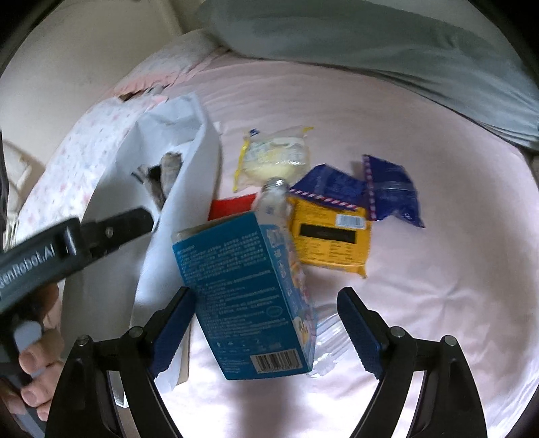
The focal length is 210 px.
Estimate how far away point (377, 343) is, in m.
0.063
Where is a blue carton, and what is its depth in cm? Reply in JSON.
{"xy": [245, 293], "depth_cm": 9.7}
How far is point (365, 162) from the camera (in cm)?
19.4
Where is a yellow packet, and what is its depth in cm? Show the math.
Pixel: (330, 239)
Edge pixels: (323, 267), (332, 208)
Size in the image = √((332 - 323)² + (267 - 208)²) = 60 px
Actual size ≈ 5.4 cm
Depth = focal length · actual size / size in the image = 210 · 5.4 / 60 = 18.9 cm
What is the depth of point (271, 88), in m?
0.346
